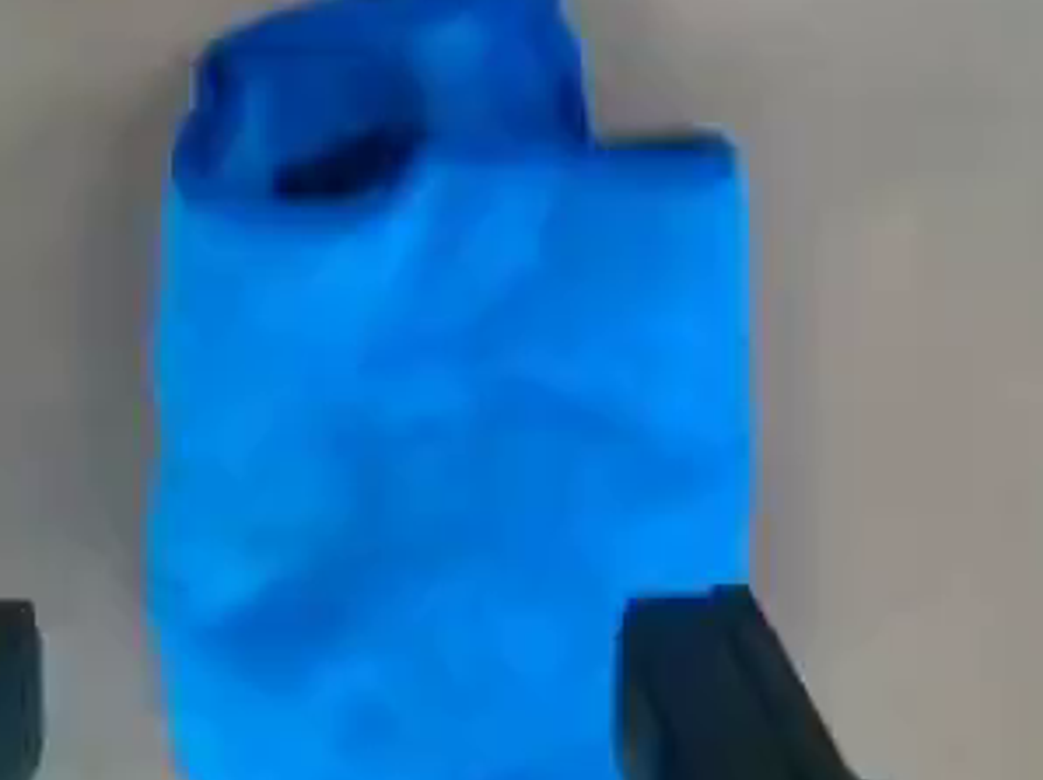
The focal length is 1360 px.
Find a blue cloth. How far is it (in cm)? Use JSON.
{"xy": [456, 320], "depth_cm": 22.7}
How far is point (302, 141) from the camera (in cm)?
23.0
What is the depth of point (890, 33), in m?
0.249
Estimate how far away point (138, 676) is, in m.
0.293
